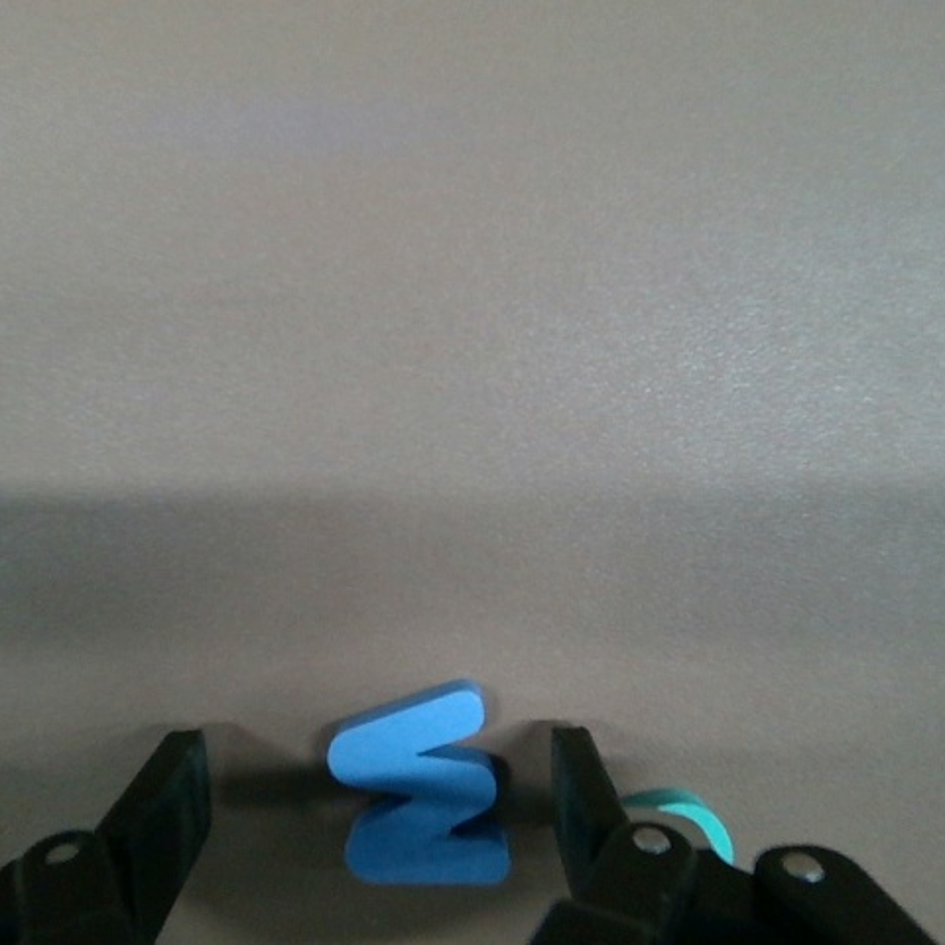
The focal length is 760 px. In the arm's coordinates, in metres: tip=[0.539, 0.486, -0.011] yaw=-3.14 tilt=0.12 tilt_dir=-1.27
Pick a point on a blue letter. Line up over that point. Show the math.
Blue letter: pixel (422, 808)
Going straight down, the gripper lands at: (379, 752)
Error right in the picture ≈ 0.009 m
Error up in the picture ≈ -0.006 m
Picture right, in the arm's axes = (cos(yaw), sin(yaw)) = (cos(-3.14), sin(-3.14)) = (-1.000, -0.002)
Picture up, in the arm's axes = (-sin(yaw), cos(yaw)) = (0.002, -1.000)
Move = error right × picture right + error up × picture up = 0.009 × (-1.000, -0.002) + (-0.006) × (0.002, -1.000) = (-0.009, 0.006) m
Goal = tip + move = (0.539, 0.486) + (-0.009, 0.006) = (0.530, 0.492) m
Distance to move = √((-0.009)² + 0.006²) = 0.011 m
Lined up before the move (within 0.02 m)? 0.011 < 0.02, so yes
